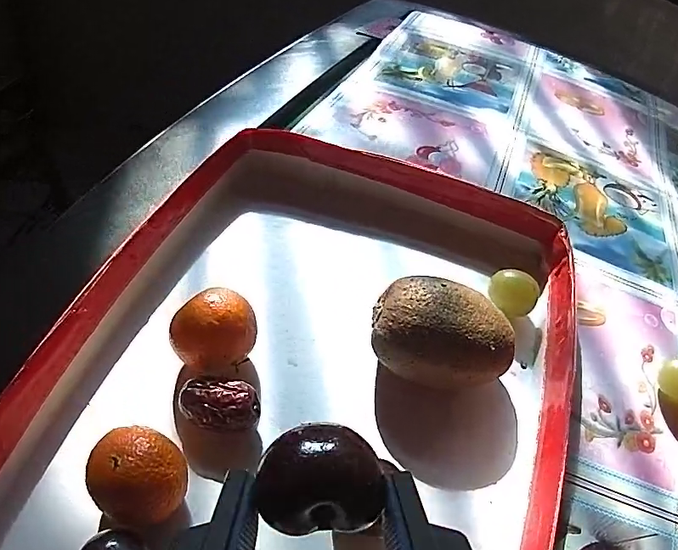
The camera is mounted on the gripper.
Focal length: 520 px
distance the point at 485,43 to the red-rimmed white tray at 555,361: 0.437 metres
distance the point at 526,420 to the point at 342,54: 0.390 metres
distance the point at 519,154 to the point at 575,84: 0.190 metres
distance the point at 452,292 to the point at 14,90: 1.331 metres
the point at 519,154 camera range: 0.388 metres
